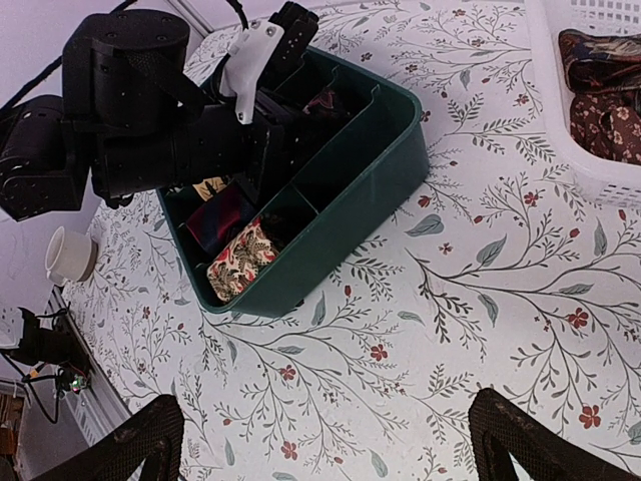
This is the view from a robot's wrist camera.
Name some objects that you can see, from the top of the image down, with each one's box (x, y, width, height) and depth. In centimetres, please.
green plastic organizer box: [158, 48, 271, 269]; 30.7 cm
folded dark cloth: [186, 183, 71, 75]; 29.4 cm
folded patterned cloth: [207, 218, 72, 86]; 26.3 cm
white mug: [45, 226, 53, 61]; 50.4 cm

